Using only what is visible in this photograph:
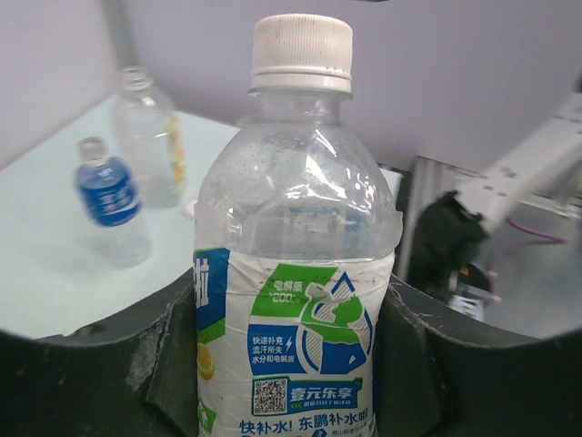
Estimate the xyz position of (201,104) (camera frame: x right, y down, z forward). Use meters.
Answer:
(-0.229, -0.289, 0.875)

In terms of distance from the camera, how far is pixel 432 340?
0.237 ft

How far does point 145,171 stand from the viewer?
21.89 inches

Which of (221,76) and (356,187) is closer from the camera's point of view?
(356,187)

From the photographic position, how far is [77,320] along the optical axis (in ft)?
1.54

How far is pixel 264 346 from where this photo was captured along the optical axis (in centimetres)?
9.4

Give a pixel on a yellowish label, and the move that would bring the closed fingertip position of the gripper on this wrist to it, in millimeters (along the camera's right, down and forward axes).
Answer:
(176, 151), offset (-188, -130, 424)

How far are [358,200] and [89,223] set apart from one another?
1.965ft

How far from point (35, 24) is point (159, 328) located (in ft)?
2.62

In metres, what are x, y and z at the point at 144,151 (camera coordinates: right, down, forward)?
(-0.224, -0.104, 0.528)

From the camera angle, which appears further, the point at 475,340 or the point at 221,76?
the point at 221,76

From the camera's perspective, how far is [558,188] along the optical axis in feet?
2.37

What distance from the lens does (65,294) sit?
49.3cm

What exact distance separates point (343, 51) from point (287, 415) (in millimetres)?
103

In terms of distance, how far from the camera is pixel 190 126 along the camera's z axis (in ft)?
2.59

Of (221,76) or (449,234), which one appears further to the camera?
(221,76)

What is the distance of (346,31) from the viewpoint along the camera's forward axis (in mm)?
102

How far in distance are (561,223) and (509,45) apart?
0.35 m
